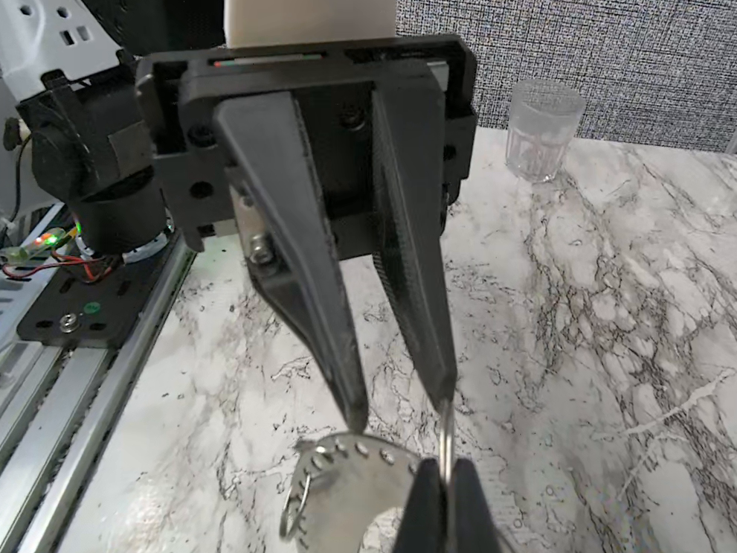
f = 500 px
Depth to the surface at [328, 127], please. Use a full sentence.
Seen from the camera, the surface at [328, 127] lies at a depth of 14.9 cm.

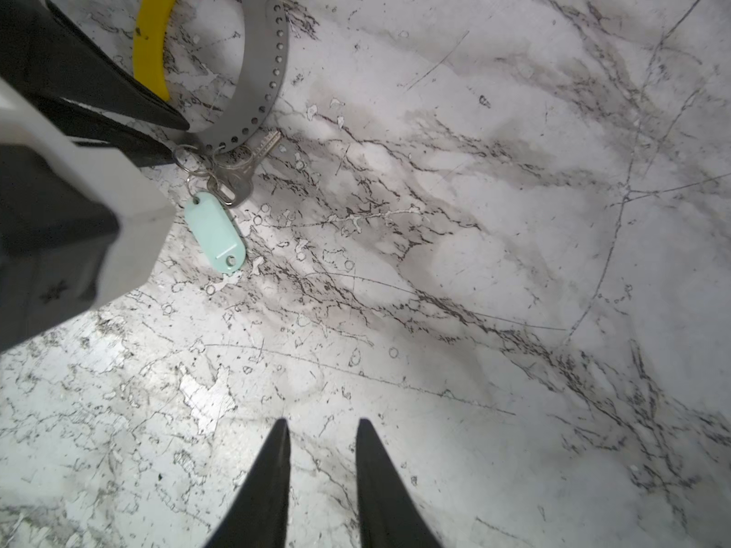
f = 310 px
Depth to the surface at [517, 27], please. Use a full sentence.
Seen from the camera, the surface at [517, 27] lies at a depth of 20.4 cm.

